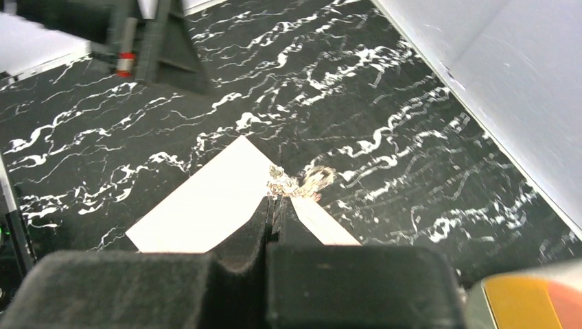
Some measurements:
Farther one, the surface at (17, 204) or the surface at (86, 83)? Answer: The surface at (86, 83), by depth.
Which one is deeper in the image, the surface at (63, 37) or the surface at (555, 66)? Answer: The surface at (63, 37), it's more distant.
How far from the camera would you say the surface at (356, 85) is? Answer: The surface at (356, 85) sits about 527 mm away.
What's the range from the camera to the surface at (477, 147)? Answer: Looks like 496 mm.
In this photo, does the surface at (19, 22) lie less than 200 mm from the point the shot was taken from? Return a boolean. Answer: false
